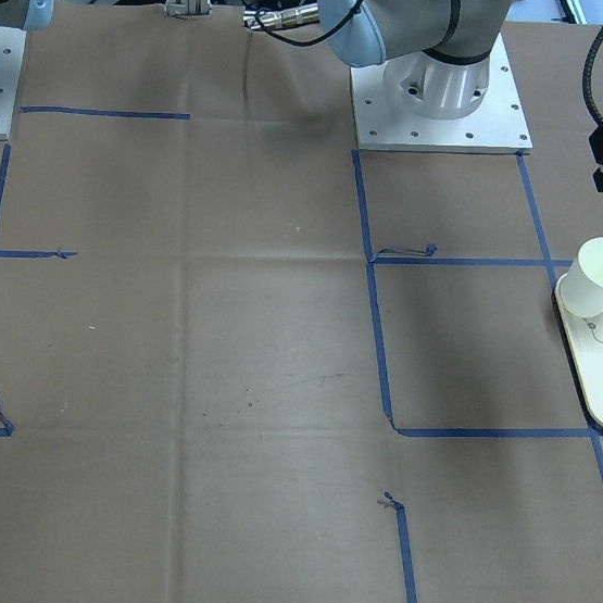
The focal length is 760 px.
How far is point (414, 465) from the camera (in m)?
0.85
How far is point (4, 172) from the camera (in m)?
1.03
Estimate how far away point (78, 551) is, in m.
0.78
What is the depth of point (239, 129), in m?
1.08
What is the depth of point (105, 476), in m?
0.83
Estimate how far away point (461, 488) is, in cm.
83.7
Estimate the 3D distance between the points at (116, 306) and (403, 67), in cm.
53.7
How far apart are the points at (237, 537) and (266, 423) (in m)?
0.14
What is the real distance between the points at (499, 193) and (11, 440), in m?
0.72
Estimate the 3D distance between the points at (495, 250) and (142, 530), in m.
0.58
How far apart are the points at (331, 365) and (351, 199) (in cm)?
25.7
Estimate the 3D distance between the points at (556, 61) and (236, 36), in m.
0.51
